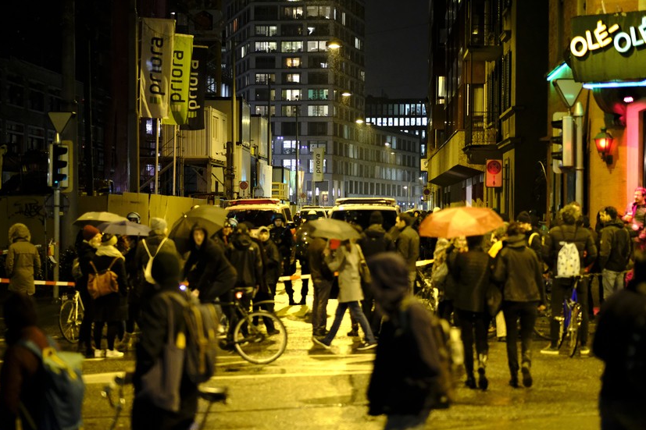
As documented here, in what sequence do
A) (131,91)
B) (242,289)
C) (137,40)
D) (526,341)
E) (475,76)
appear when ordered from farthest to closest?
(475,76) > (131,91) > (137,40) > (242,289) > (526,341)

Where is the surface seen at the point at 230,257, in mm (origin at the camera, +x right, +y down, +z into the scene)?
(-1379, 631, 13121)

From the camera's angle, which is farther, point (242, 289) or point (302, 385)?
point (242, 289)

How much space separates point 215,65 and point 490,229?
56731 millimetres

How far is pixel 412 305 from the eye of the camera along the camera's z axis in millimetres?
4976

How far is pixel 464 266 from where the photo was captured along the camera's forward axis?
31.1 ft

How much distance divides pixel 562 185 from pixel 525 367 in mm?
13952

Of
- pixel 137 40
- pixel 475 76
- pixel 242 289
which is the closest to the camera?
pixel 242 289

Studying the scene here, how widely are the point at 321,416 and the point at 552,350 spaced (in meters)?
4.88

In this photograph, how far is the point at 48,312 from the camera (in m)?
17.7

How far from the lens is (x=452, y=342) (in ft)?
17.2

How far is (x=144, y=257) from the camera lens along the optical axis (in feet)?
42.5

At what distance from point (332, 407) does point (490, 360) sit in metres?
3.45

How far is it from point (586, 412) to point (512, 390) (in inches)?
44.8

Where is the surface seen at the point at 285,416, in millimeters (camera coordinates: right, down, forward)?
(-367, 1970, 8574)

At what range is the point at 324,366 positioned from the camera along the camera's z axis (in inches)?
447

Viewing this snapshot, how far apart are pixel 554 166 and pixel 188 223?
12366 millimetres

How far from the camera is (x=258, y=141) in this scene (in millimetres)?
70502

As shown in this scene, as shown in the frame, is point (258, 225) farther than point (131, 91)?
No

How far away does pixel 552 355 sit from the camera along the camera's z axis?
12.0m

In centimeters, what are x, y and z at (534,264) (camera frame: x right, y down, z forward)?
(235, 55, 971)

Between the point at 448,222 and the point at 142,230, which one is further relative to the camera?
the point at 142,230

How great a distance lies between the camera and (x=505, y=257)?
962 centimetres
